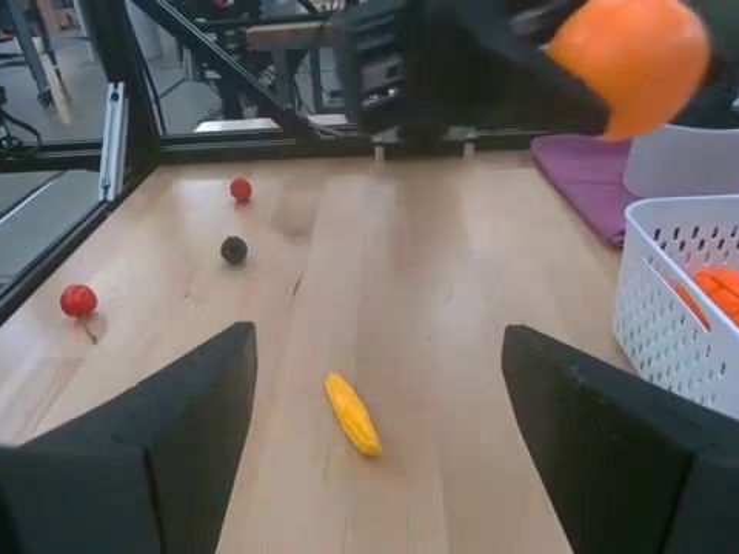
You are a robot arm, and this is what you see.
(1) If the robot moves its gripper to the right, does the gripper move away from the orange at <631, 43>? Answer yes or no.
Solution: no
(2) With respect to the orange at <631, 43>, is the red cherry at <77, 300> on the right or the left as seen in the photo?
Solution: left
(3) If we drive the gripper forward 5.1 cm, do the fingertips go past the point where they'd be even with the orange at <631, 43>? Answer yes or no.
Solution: no
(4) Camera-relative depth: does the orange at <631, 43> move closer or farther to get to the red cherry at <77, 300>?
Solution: farther
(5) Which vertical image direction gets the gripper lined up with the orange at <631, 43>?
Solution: up
